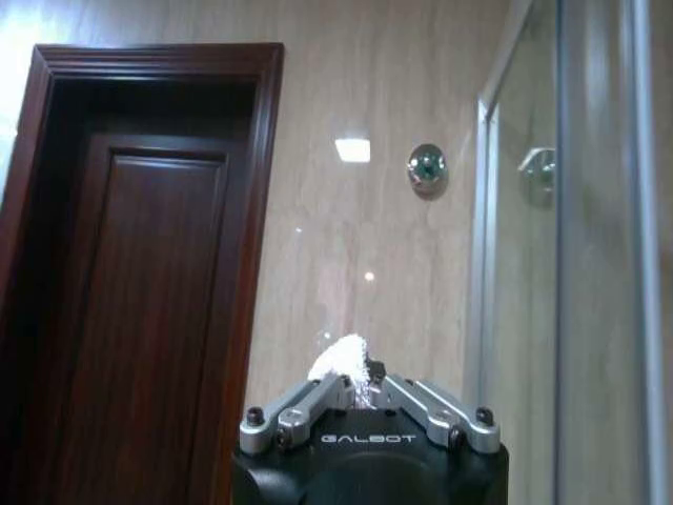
Operator: Please compute the straight-line distance between the spot at pixel (x=32, y=471) and the spot at pixel (x=416, y=372). [cm] Just the number.
Robot: 114.3
Operator: The spot at pixel (x=416, y=372) — depth (cm)? Just the number.
Robot: 76.7
Operator: What depth would a depth sensor at the camera report for the spot at pixel (x=385, y=351) (cm)? Just the number.
Robot: 78.4
Operator: Am I right that the spot at pixel (x=24, y=214) is closer to the camera than the spot at pixel (x=597, y=241), or not? Return a boolean.
Robot: false
Operator: What depth does the camera see the spot at pixel (x=32, y=471) at (cm)? Just the number.
Robot: 100.9
Operator: How far does the spot at pixel (x=261, y=147) lie from the point of view of this shot (cm)? Just the number.
Robot: 89.1
Operator: Between the spot at pixel (x=261, y=147) and the spot at pixel (x=93, y=476), what's the distance (cm)? Just the number.
Robot: 85.6
